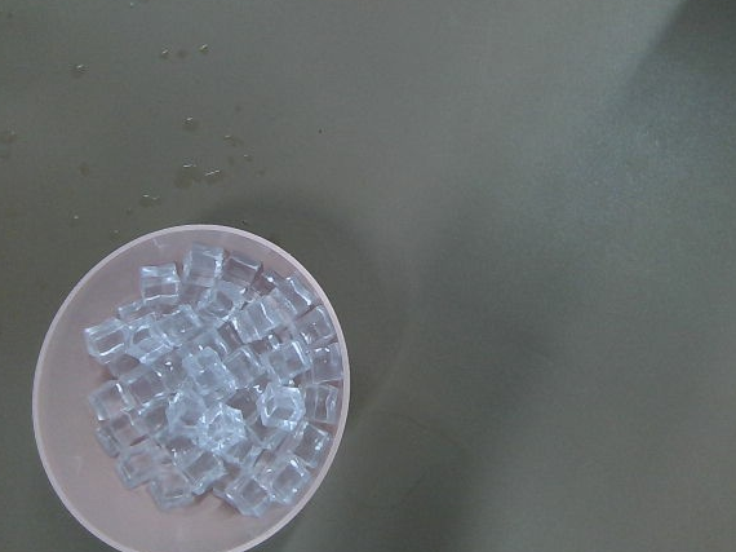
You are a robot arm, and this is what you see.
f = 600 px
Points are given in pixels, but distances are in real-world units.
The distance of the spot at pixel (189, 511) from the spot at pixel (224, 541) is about 4.9 cm.
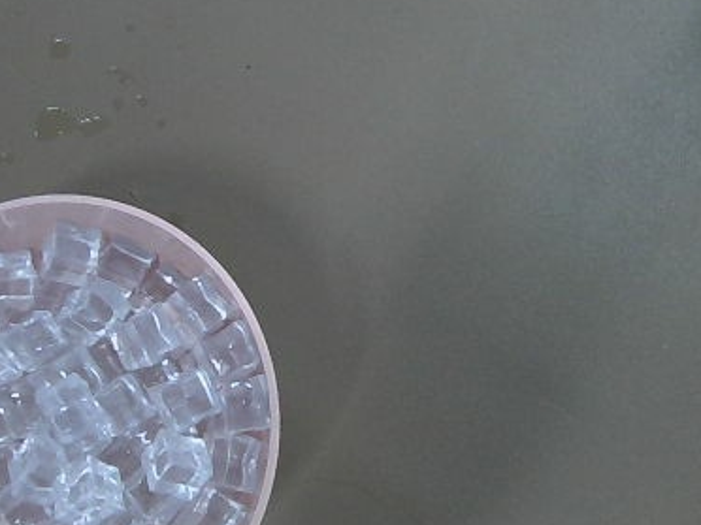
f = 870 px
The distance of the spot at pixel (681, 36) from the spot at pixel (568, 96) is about 6.7 cm.
